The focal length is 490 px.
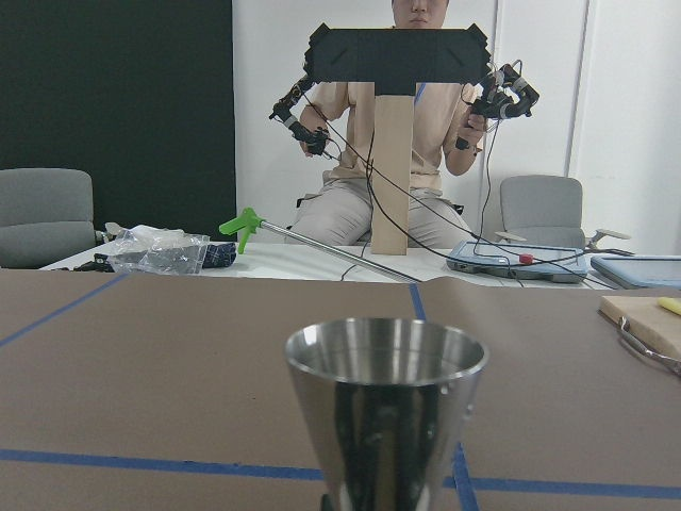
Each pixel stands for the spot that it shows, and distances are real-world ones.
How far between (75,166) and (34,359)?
229.6 cm

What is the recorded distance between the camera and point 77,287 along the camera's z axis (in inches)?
24.91

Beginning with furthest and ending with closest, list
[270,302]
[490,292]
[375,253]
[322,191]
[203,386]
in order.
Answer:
[322,191], [375,253], [490,292], [270,302], [203,386]

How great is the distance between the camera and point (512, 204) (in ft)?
7.781

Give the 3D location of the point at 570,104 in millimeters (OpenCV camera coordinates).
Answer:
(1126, -752, 2423)

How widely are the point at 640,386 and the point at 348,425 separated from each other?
0.327 metres

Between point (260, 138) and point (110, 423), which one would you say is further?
point (260, 138)

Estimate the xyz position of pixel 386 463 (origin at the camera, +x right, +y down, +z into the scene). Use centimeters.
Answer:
(1.7, 7.8, 18.8)

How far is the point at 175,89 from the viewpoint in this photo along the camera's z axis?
234.9 centimetres

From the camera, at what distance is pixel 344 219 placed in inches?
60.00

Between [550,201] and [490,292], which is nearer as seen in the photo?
[490,292]

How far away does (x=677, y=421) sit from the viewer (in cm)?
35.4

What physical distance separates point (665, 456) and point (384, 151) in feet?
3.279

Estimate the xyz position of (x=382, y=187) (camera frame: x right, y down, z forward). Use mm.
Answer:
(104, -177, 1242)

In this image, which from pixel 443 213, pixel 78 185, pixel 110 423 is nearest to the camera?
pixel 110 423

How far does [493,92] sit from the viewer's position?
122.1 cm

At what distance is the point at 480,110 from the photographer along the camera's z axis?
1259 mm

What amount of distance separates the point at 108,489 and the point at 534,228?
7.819ft

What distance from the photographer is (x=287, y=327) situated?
517 mm

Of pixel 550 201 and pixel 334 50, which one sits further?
pixel 550 201

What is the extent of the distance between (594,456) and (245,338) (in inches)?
12.30

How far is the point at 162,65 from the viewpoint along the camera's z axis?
7.620 feet

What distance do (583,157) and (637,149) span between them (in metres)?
0.268
